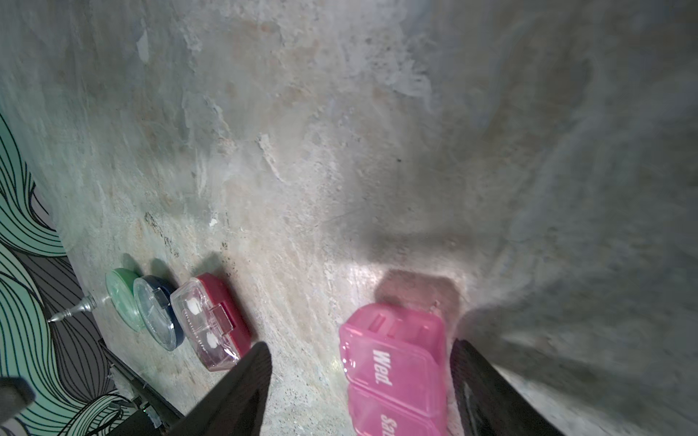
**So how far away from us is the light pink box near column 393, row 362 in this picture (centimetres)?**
9.1

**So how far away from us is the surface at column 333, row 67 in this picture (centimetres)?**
9.7

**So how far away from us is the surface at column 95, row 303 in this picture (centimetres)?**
46.5

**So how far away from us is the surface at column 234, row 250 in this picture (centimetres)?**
16.7

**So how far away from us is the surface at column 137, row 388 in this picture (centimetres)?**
43.3

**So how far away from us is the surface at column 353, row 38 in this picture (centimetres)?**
9.1

